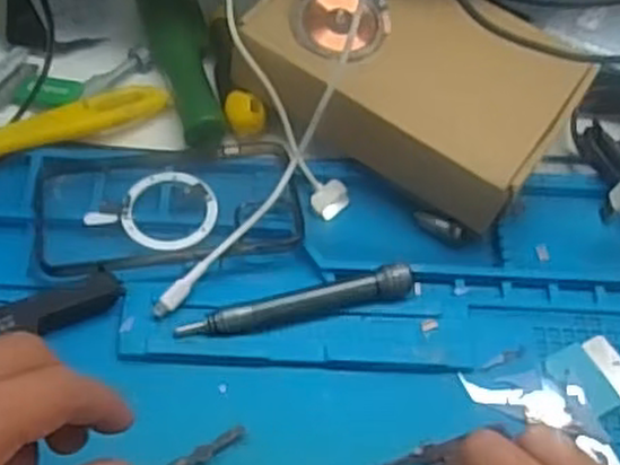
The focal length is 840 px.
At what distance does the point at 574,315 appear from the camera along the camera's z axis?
484 mm

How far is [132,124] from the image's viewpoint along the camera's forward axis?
1.798 ft

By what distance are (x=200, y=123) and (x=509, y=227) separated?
0.200 meters

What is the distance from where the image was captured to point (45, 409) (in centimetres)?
30.1

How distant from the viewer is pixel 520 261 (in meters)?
0.498

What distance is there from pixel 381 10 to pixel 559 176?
0.153 m

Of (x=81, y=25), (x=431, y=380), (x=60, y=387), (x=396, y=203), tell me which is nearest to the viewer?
(x=60, y=387)

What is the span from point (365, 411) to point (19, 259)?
21.1 centimetres

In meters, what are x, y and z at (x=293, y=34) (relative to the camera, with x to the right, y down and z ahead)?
(-0.010, -0.117, 0.495)

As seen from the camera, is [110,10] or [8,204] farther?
[110,10]

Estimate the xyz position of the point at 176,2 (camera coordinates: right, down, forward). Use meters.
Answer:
(-0.090, -0.155, 0.564)

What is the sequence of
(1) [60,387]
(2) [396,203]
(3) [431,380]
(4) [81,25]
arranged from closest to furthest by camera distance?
(1) [60,387] < (3) [431,380] < (2) [396,203] < (4) [81,25]

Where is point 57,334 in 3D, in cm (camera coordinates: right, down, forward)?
(-13.2, 5.3, 43.3)

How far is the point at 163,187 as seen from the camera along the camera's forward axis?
1.634 feet

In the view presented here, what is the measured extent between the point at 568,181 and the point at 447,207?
0.078 m

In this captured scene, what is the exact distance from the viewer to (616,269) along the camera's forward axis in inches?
19.79

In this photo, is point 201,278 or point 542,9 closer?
point 201,278

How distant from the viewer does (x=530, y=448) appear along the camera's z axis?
350mm

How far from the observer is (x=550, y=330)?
47.8 centimetres

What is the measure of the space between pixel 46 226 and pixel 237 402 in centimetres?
14.9

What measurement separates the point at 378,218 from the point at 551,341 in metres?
0.121

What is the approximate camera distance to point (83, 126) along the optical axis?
0.518 metres
